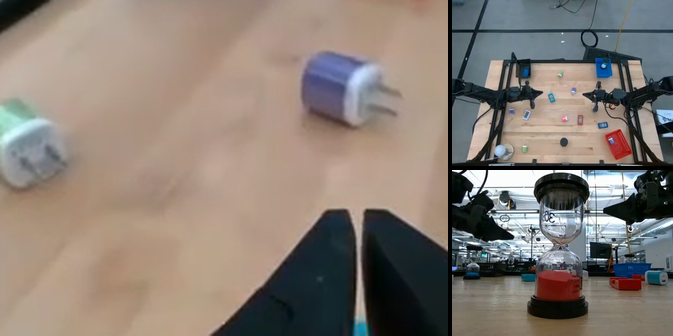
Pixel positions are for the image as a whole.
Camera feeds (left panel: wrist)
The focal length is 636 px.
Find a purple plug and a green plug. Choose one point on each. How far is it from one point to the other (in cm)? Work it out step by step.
Purple plug: at (339, 89), depth: about 32.7 cm
Green plug: at (14, 143), depth: about 28.7 cm
Difference across the image: about 15.3 cm
Depth difference = 32.7 - 28.7 = 4.0 cm
Distance = sqrt(difference across the image^2 + depth difference^2) = sqrt(15.3^2 + 4.0^2) = 15.8 cm
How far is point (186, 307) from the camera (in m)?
0.245
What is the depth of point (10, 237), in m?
0.276
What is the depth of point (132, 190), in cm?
30.1
